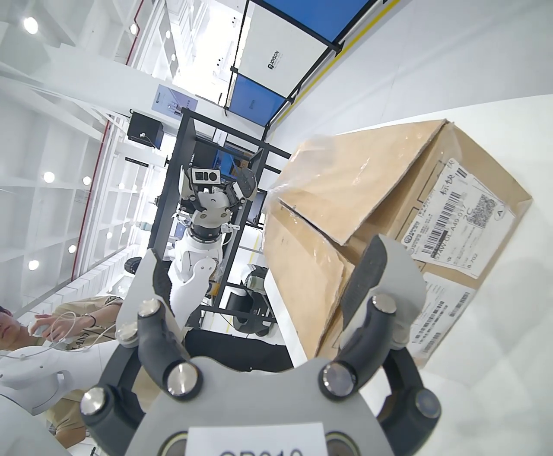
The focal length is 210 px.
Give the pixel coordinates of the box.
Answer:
[367, 195]

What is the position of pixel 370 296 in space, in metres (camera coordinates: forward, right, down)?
(0.075, 0.037, 0.025)

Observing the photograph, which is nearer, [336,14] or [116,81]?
[336,14]

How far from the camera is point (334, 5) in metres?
1.828

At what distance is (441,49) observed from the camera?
1056 mm

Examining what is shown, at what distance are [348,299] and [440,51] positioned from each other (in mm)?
1710

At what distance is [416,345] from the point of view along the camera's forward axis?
0.228 metres

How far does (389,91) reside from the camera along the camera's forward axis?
4.525 ft

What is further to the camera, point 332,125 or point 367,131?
point 332,125

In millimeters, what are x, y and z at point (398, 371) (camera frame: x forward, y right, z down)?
(72, 46, 51)

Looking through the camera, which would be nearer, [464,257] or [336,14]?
[464,257]

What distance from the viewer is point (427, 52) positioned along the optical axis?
1.143 metres

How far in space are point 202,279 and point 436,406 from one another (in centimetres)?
45.1

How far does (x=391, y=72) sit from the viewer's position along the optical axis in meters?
1.415

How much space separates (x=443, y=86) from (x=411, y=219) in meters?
1.368

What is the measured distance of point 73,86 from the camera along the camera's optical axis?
11.056 feet

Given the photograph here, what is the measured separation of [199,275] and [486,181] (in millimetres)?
468

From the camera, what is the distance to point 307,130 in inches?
100.12
